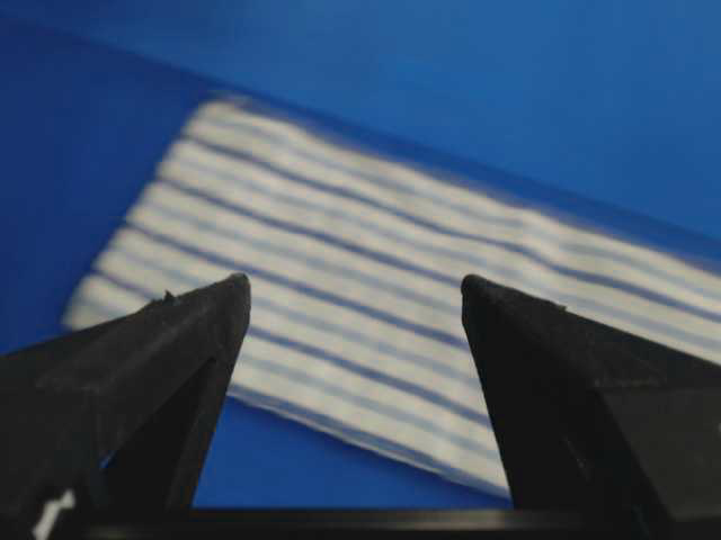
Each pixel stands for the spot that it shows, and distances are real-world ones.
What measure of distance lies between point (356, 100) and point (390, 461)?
180 millimetres

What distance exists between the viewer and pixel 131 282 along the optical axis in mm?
310

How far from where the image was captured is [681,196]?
0.35 metres

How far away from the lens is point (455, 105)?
0.36m

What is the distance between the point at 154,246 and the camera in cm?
31.8

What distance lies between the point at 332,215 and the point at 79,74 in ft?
0.49

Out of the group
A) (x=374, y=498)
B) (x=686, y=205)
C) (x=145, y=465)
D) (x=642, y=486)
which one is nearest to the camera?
(x=642, y=486)

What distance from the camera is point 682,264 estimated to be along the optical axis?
332 millimetres

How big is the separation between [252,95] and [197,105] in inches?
1.09

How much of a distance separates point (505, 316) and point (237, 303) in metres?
0.06

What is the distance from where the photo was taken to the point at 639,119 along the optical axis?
36.9 centimetres

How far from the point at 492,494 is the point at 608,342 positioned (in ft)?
0.61

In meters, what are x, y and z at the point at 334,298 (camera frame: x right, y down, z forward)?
(-0.006, 0.014, 0.313)

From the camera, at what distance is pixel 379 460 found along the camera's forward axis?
28.4cm

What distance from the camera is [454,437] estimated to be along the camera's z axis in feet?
0.95

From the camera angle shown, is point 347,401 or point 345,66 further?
point 345,66

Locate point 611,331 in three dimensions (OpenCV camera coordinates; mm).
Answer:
(43, 11, 117)

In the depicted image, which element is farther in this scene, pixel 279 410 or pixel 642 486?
pixel 279 410

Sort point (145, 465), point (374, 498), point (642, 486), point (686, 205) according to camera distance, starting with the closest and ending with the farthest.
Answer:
1. point (642, 486)
2. point (145, 465)
3. point (374, 498)
4. point (686, 205)

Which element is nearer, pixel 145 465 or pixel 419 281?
pixel 145 465

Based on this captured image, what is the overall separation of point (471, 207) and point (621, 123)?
9.8cm

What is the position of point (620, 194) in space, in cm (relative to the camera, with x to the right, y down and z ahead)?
(13.2, -3.5, 34.7)

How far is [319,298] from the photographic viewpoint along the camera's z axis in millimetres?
313
